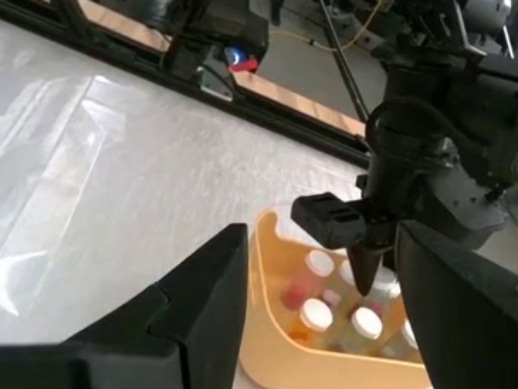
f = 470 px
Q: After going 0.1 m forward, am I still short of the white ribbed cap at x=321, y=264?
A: yes
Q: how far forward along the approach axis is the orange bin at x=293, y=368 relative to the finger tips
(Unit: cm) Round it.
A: 17 cm
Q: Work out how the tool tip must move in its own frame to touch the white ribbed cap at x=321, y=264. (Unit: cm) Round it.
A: 2 cm right, 17 cm down and 27 cm forward
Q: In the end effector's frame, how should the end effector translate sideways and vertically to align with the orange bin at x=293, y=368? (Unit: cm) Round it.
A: 1 cm left and 20 cm down
